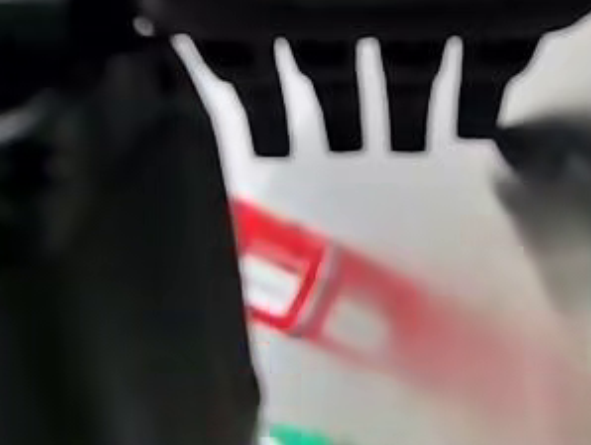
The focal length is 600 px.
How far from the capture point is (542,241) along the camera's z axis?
134mm

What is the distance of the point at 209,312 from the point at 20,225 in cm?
3.1

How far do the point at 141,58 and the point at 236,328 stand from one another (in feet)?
0.131

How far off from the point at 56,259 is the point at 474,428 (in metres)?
0.106

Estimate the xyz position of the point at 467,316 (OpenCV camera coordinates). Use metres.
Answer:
(0.046, 0.025, 0.157)

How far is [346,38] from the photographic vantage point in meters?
0.084

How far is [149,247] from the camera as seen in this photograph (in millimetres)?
67

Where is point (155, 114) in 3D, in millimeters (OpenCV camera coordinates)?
(-15, -12, 67)

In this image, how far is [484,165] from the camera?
0.178m

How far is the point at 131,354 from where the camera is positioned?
67 millimetres

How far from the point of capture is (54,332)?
0.058 m

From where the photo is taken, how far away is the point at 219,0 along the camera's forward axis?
2.74 inches

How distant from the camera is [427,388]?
6.46 inches

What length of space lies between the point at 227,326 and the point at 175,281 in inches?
0.61

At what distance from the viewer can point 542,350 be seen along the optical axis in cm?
12.1

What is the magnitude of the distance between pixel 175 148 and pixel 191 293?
0.69 inches

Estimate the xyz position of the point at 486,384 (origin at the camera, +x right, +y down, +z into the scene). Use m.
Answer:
(0.044, 0.037, 0.136)
